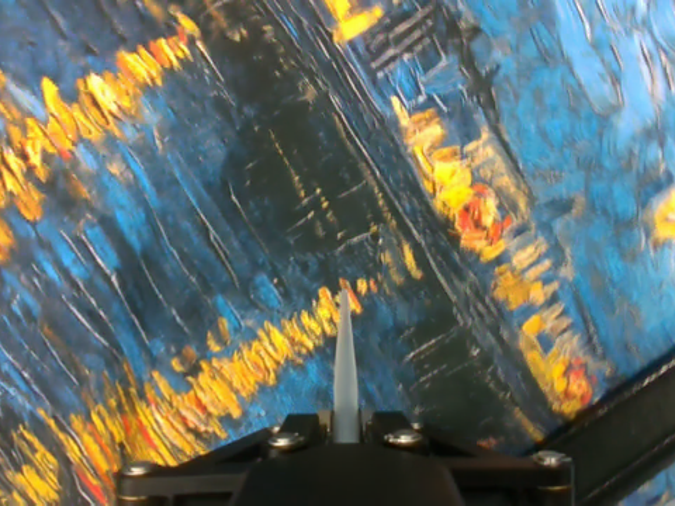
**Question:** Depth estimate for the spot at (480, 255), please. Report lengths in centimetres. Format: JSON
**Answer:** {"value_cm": 30.2}

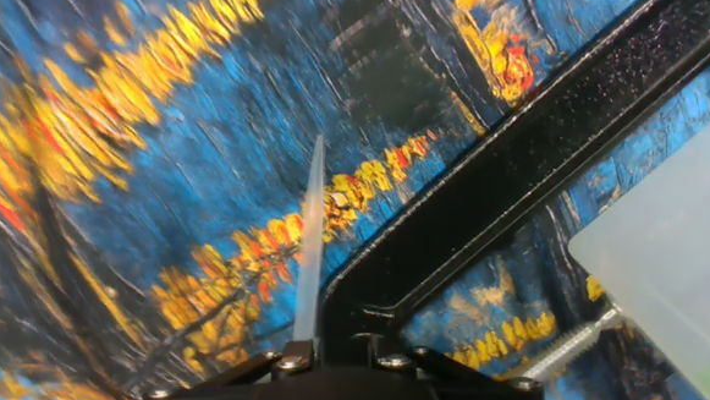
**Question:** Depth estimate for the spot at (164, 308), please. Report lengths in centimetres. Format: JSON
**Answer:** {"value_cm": 28.9}

